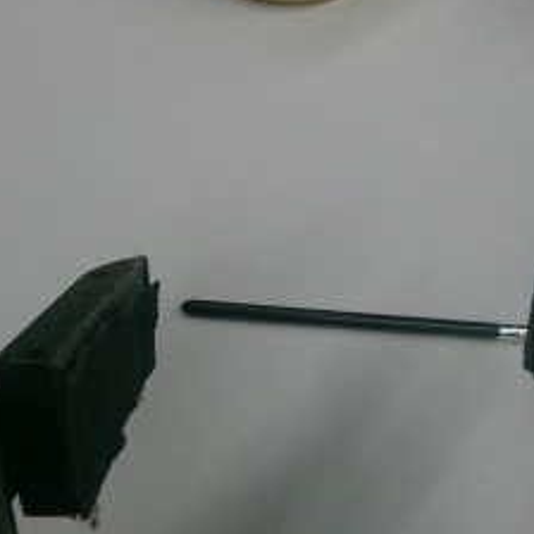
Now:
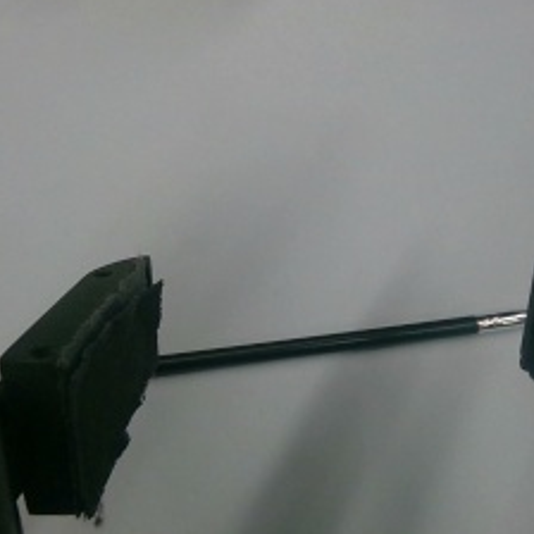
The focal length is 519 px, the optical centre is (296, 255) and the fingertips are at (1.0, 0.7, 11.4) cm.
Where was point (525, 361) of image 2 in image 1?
[528, 361]
